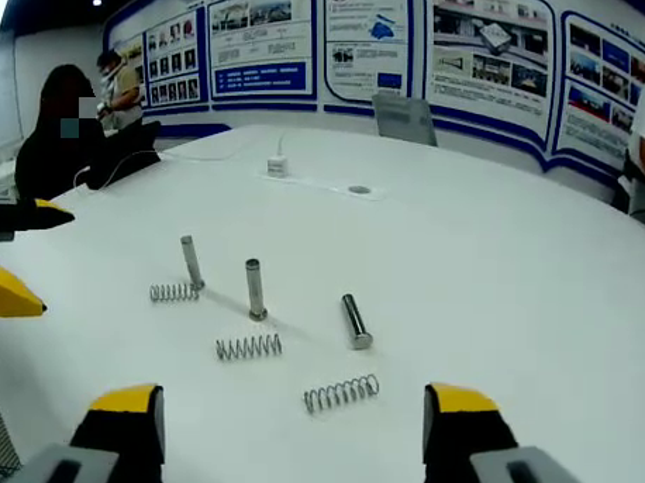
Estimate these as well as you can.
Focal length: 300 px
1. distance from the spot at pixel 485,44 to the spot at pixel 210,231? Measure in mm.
The distance is about 2131mm.
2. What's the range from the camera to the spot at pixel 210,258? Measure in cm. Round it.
Depth: 33cm.
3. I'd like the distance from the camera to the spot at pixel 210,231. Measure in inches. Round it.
The depth is 15in.
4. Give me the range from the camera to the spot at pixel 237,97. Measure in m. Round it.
Around 2.54m.
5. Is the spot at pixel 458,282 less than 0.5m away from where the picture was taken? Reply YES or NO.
YES
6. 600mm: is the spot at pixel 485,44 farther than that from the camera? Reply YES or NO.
YES
